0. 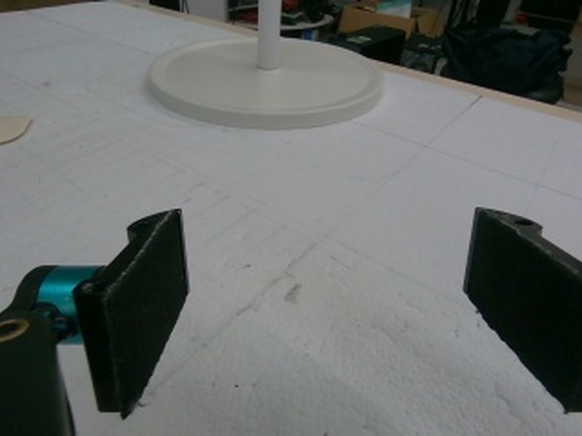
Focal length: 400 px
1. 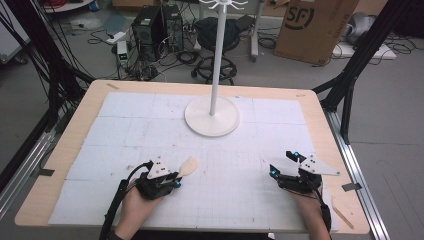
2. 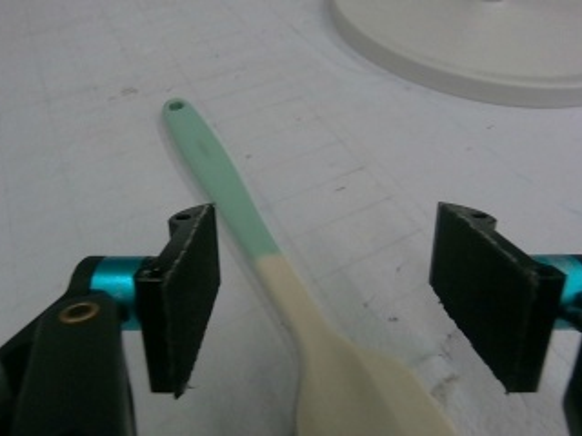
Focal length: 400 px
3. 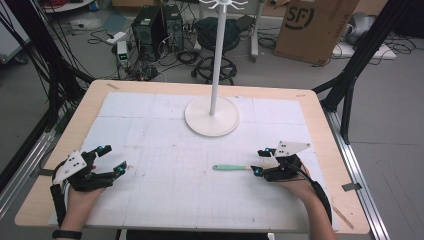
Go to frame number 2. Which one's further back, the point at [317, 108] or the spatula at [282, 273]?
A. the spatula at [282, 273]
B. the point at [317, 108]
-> B. the point at [317, 108]
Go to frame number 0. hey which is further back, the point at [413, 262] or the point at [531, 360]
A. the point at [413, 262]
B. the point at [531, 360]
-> A. the point at [413, 262]
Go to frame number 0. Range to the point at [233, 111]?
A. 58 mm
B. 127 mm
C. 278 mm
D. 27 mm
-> C. 278 mm
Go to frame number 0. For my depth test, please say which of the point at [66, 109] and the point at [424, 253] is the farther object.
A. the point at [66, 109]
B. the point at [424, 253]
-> A. the point at [66, 109]
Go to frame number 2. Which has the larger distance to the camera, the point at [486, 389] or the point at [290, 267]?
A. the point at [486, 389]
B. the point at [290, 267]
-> B. the point at [290, 267]
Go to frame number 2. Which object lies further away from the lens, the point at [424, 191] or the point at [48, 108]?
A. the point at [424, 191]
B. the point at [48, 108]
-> B. the point at [48, 108]
